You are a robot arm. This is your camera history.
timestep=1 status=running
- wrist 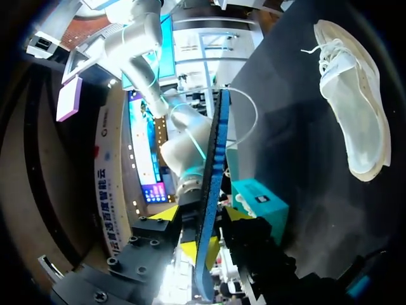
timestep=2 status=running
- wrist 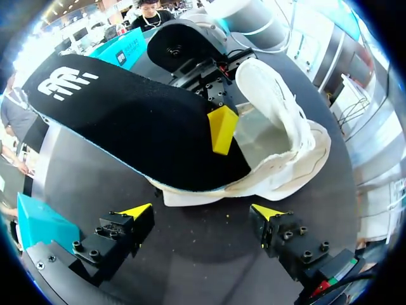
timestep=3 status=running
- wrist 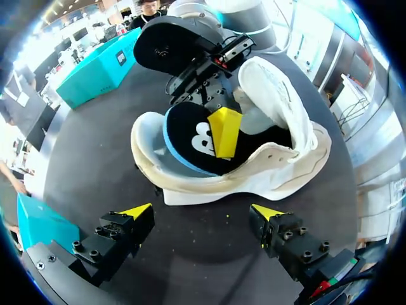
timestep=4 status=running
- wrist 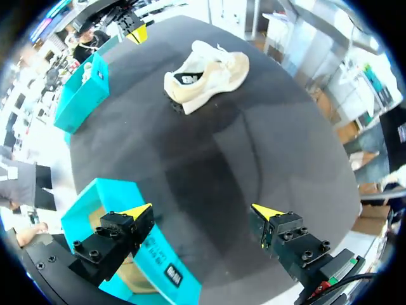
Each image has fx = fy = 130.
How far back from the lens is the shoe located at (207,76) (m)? Relative to the camera, the shoe located at (207,76) sits at a depth of 0.28 m.
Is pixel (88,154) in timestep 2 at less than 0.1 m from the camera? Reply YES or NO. NO
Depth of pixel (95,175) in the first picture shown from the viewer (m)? From where the picture was taken, pixel (95,175) in the first picture shown is about 4.14 m away.
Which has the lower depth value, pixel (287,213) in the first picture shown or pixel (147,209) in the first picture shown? Of pixel (287,213) in the first picture shown and pixel (147,209) in the first picture shown, the one in front from the camera's view is pixel (287,213) in the first picture shown.
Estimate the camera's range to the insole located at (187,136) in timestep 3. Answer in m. The depth of the insole located at (187,136) in timestep 3 is 0.10 m.
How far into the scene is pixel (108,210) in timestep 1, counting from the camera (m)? Pixel (108,210) in timestep 1 is at a depth of 4.13 m.
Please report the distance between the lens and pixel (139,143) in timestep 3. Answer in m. The estimated depth of pixel (139,143) in timestep 3 from the camera is 0.10 m.
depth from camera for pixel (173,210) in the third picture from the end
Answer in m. Seen from the camera, pixel (173,210) in the third picture from the end lies at a depth of 0.18 m.
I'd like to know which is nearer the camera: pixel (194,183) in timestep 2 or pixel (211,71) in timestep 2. When pixel (194,183) in timestep 2 and pixel (211,71) in timestep 2 are compared by distance to the camera, the closer is pixel (194,183) in timestep 2.
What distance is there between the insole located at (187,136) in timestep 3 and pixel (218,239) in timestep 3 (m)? The Euclidean distance from the insole located at (187,136) in timestep 3 to pixel (218,239) in timestep 3 measures 0.15 m.
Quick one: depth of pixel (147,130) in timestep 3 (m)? Pixel (147,130) in timestep 3 appears at a camera distance of 0.11 m.
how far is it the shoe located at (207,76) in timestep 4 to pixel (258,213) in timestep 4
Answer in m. Pixel (258,213) in timestep 4 lies at a distance from the shoe located at (207,76) in timestep 4 of about 0.30 m.
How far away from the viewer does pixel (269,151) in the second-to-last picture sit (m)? The image puts pixel (269,151) in the second-to-last picture at a depth of 0.09 m.
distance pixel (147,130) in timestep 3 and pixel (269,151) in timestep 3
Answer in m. As the crow flies, pixel (147,130) in timestep 3 to pixel (269,151) in timestep 3 is 0.10 m.
